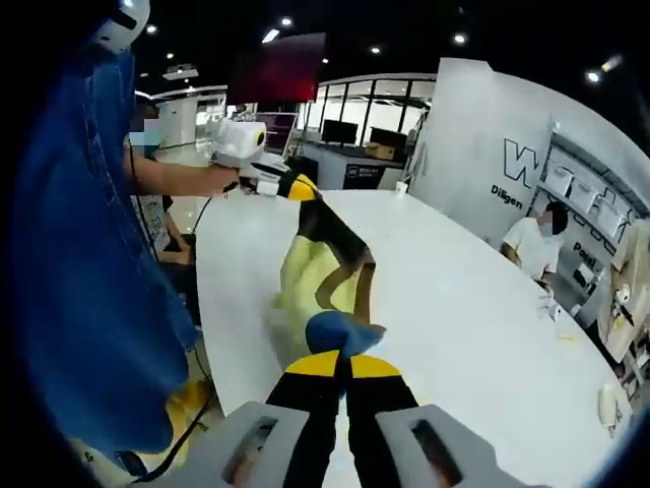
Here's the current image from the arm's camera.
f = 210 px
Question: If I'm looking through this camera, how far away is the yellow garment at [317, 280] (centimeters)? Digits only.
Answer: 27.0

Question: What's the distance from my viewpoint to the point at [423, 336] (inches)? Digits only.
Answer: 16.0

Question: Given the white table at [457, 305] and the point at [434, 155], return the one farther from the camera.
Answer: point at [434, 155]

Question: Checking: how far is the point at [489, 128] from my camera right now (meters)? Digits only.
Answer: 1.811

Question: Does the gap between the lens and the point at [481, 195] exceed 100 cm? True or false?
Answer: True

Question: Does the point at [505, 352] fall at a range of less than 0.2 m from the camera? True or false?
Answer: False

